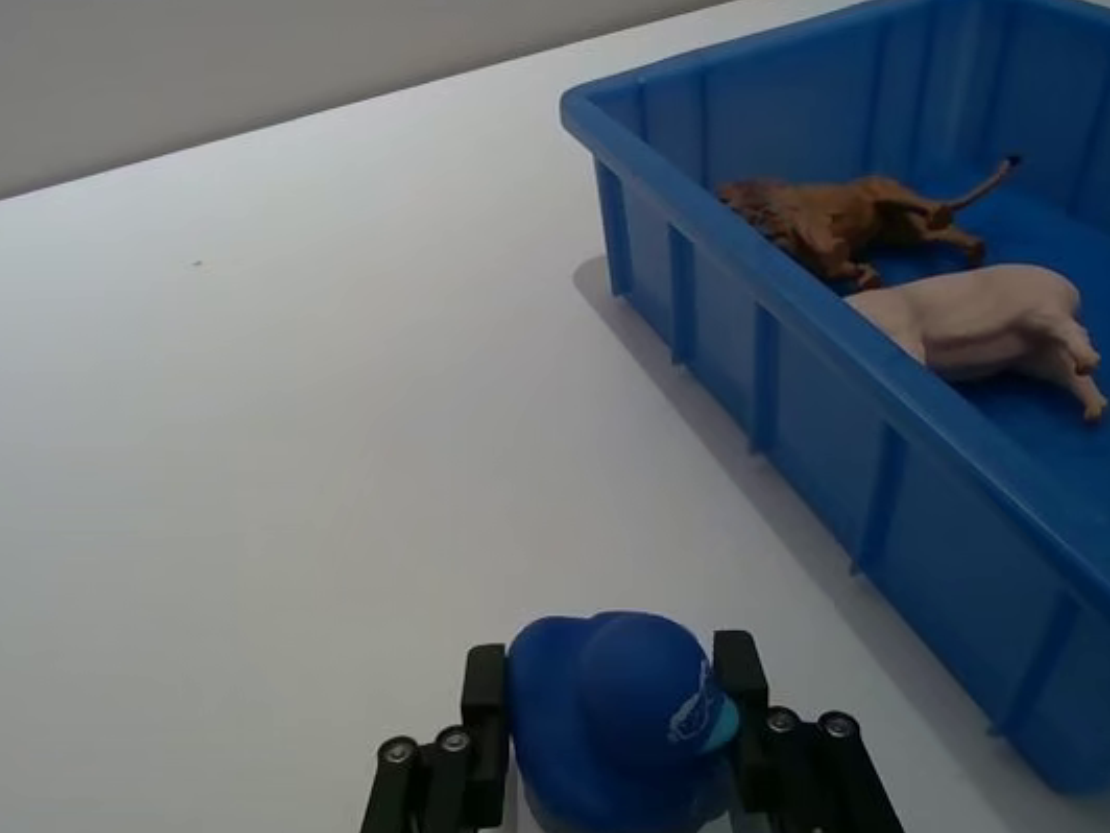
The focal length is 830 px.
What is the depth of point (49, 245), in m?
0.360
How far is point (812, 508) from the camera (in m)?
0.219
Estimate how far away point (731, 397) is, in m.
0.241
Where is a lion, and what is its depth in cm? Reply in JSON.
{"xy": [835, 218], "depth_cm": 27.1}
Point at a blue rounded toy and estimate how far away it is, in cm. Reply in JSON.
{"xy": [614, 721], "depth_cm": 12.9}
